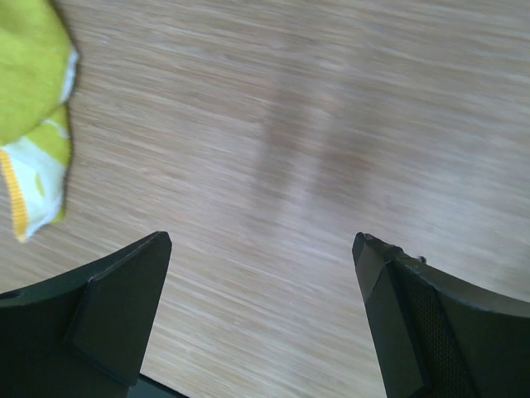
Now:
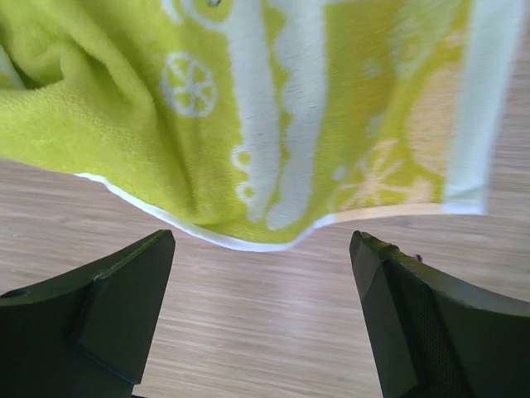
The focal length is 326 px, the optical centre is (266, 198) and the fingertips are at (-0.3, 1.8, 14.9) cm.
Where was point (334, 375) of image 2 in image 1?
[334, 376]
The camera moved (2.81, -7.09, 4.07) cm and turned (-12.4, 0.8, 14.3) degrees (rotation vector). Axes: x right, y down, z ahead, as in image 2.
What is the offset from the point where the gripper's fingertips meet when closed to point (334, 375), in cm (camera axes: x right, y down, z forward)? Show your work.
Match in image 1: (334, 376)
Lens distortion: small
Without the rotation = (334, 376) rotated by (12.4, -0.8, -14.3) degrees = (354, 274)
Shift in y = 274 − 375 = -101 px
Pixels from centre = 274 − 198 = 76 px
Depth = (focal length × move down − pixels from centre × move ahead) / shift = (326 × (-7.09) − 76 × 4.07) / (-101) = (-2311.34 − 309.32) / (-101) = -2620.66 / (-101) = 25.9 cm
Right of the camera ≈ 5.5 cm
Down from the camera ≈ 14.2 cm
From the fingertips = (right, down, depth) − fingertips = (5.5, 14.2, 25.9) − (-0.3, 1.8, 14.9) = (5.8, 12.4, 11.0) cm
Would closing now pinch that exact spot? no
